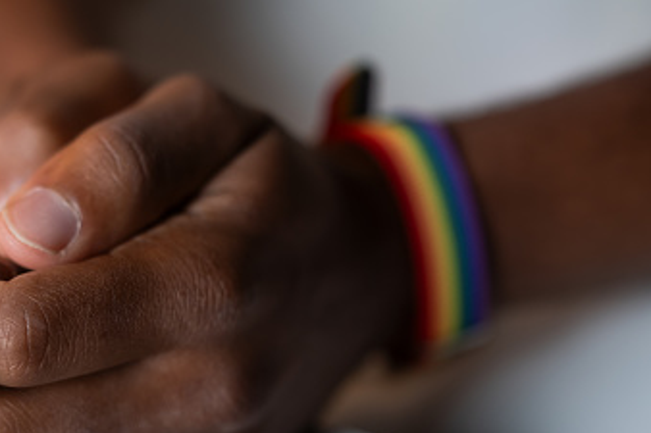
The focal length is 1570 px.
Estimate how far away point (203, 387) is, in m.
0.316
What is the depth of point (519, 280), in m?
0.424
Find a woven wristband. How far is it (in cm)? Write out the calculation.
Location: (424, 216)
Edges: (366, 70), (474, 339)
Apparent span = sqrt((474 - 366)**2 + (339 - 70)**2) = 290 px
Physical span ~ 7.5 cm
Distance from the camera = focal length * physical span / apparent span = 1570 * 7.5 / 290 = 40.6 cm
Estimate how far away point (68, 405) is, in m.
0.302
